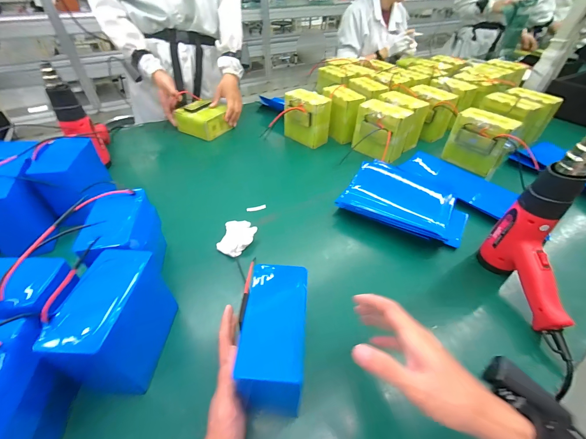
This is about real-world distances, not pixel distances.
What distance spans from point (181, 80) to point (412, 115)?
79.1cm

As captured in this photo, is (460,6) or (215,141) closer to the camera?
(215,141)

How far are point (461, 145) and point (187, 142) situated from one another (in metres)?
0.832

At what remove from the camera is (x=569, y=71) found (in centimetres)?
151.3

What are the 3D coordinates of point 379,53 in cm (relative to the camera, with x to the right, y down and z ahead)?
(46.8, -89.6, 146.3)

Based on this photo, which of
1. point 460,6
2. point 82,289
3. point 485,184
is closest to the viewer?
point 82,289

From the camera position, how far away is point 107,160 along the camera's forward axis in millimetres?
753

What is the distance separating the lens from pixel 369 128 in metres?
0.792

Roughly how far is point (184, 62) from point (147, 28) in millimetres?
136

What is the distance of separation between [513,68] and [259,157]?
41.62 inches

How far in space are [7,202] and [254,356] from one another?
0.540 meters

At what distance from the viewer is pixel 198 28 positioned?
3.040 feet

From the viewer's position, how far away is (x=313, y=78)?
1.190 meters

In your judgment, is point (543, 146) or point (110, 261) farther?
point (543, 146)

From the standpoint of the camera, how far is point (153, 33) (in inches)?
35.05

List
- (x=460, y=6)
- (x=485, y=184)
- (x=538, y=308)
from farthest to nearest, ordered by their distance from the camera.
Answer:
(x=460, y=6), (x=485, y=184), (x=538, y=308)

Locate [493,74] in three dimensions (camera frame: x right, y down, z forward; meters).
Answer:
(0.815, -0.591, 1.101)

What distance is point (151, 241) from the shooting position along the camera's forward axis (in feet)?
1.474

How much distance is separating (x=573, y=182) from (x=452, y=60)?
101.1cm

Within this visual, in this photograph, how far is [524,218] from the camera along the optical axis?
453 mm

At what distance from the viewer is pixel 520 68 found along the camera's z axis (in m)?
1.045

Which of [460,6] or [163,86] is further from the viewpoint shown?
[460,6]

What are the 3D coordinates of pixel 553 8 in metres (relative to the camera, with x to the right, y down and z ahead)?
(1.718, -1.395, 1.786)
